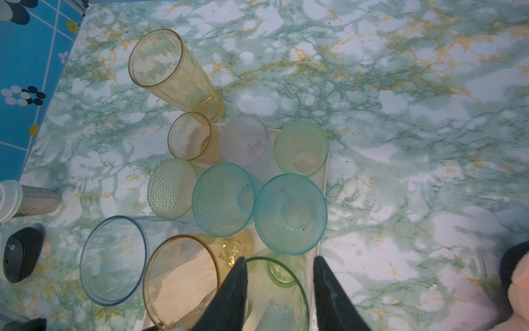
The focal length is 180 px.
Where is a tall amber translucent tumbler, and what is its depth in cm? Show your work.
Position in the image: (180, 72)
Edges: (156, 95), (199, 64)
Size in the image = √((199 − 156)² + (95 − 64)²) = 53 px
Physical size ≈ 7.4 cm
Depth = focal length × physical size / size in the image = 180 × 7.4 / 53 = 25.1 cm
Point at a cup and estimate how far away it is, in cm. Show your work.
Position in the image: (300, 144)
Edges: (274, 143), (328, 152)
Size in the image = √((328 − 274)² + (152 − 143)²) = 55 px
Physical size ≈ 7.2 cm
Depth = focal length × physical size / size in the image = 180 × 7.2 / 55 = 23.6 cm
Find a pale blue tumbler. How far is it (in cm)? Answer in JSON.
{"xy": [226, 187], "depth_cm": 21.7}
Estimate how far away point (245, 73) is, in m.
0.382
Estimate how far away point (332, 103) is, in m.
0.336
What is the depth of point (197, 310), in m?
0.182
